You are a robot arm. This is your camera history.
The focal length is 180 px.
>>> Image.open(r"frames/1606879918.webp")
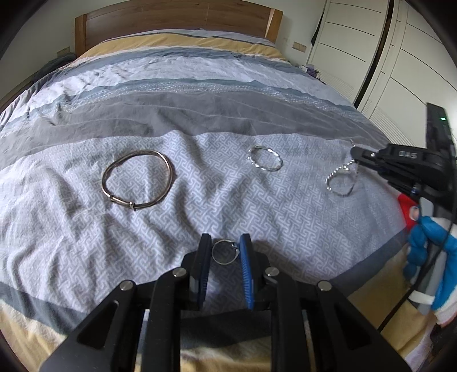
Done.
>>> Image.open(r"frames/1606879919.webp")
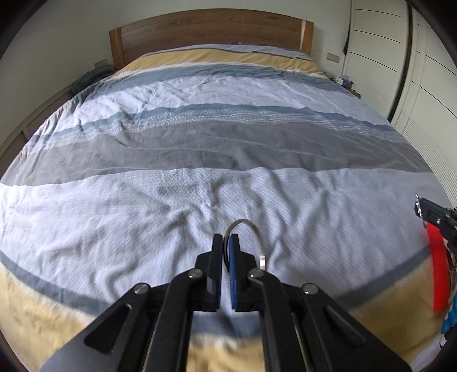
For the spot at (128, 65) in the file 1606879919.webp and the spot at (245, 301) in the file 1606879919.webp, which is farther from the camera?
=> The spot at (128, 65) in the file 1606879919.webp.
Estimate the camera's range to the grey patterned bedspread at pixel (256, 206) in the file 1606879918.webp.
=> Around 14.8 centimeters.
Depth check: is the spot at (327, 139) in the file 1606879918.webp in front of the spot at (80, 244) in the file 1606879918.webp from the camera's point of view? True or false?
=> False.
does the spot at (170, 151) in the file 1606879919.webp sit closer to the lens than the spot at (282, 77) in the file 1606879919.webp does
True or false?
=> True.
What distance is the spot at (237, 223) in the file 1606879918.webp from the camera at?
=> Around 13.6 centimeters.
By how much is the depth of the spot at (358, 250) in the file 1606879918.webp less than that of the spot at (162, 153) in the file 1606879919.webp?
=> 13.0 centimeters.
